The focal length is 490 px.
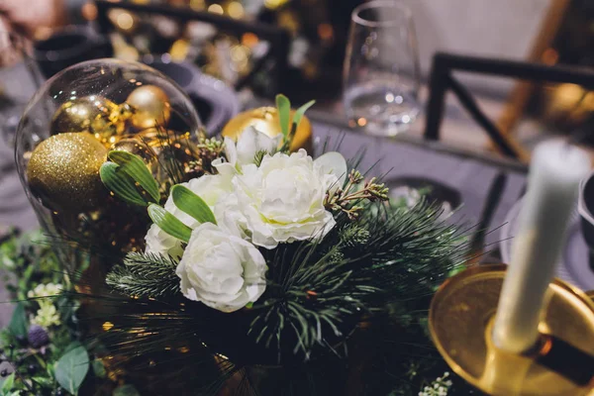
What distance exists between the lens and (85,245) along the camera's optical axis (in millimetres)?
447

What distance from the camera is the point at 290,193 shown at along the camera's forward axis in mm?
346

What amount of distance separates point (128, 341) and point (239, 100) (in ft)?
2.11

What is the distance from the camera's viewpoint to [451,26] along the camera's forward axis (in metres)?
2.09

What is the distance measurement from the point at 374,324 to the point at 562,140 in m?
0.23

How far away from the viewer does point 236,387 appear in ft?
1.48

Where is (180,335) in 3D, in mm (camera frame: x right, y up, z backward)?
(-90, -106, -380)

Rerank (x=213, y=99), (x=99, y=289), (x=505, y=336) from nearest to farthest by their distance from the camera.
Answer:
(x=505, y=336), (x=99, y=289), (x=213, y=99)

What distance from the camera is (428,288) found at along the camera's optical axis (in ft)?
1.42

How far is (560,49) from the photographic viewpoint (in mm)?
1943

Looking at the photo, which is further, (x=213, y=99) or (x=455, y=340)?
(x=213, y=99)

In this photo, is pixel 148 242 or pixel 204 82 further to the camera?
pixel 204 82

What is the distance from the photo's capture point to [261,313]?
355 millimetres

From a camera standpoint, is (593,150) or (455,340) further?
(593,150)

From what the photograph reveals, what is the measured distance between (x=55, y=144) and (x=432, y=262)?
369mm

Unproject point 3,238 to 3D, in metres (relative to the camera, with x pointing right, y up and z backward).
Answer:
(-0.43, -0.06, -0.72)

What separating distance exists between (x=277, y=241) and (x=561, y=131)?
2011 mm

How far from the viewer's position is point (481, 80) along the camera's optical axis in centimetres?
218

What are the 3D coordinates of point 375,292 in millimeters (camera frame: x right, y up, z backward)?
(61, -73, -378)

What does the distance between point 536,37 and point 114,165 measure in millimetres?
1879

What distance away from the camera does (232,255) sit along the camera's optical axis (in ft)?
1.09

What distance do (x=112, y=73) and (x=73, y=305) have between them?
262 mm

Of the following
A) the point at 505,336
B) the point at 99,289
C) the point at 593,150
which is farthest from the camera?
the point at 593,150
